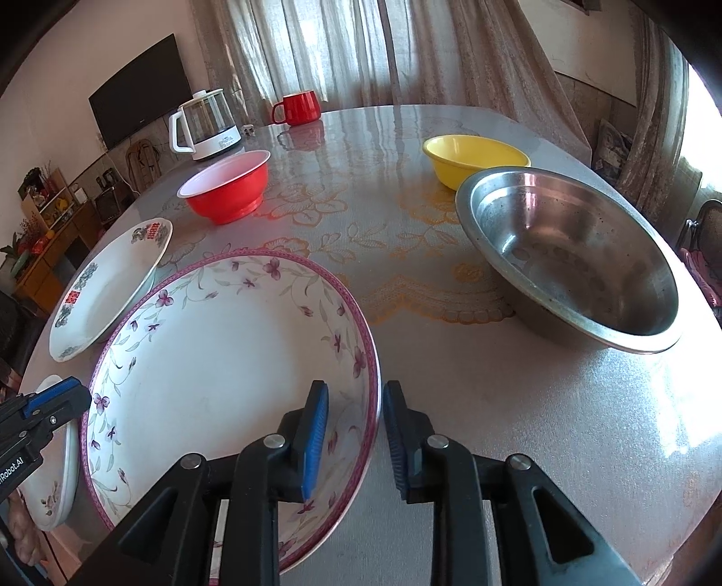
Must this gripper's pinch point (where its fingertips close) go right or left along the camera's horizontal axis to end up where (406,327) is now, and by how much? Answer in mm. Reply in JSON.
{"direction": "right", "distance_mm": 29}

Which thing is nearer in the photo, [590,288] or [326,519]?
[326,519]

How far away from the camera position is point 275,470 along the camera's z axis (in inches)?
2.67

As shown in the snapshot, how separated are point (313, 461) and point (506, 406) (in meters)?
0.101

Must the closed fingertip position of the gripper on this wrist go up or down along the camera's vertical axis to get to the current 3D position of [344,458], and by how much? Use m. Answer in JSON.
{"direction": "down", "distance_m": 0.022}

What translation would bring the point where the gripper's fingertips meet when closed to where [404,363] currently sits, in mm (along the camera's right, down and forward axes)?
(25, -11, 16)

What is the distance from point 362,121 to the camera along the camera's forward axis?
0.499 meters

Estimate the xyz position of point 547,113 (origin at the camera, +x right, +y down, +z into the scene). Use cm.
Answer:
(118.1, -123.9, 104.1)

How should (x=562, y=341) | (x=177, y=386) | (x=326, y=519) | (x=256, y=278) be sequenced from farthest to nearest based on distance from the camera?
(x=256, y=278) > (x=177, y=386) > (x=562, y=341) > (x=326, y=519)

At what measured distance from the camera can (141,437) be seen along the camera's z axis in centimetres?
12.5

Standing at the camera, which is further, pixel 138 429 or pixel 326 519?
pixel 138 429

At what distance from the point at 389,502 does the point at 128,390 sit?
0.187 meters

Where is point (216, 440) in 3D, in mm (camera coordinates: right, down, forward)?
(-74, 67, 124)

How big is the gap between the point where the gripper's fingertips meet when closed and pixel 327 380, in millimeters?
17

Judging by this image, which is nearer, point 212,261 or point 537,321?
point 537,321

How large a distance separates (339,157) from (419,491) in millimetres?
399

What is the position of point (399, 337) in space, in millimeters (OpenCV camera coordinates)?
(25, 13, 156)

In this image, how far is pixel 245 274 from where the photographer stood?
184mm

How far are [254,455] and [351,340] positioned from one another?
0.247 feet

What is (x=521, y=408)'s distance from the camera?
11.8 cm

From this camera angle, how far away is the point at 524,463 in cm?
6.2

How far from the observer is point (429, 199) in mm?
247

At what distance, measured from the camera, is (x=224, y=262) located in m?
0.185

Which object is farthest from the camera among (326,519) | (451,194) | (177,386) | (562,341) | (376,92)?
(376,92)

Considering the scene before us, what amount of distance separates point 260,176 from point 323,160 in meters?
0.140

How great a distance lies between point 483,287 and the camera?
0.170 meters

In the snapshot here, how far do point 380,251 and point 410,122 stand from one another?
1.443 ft
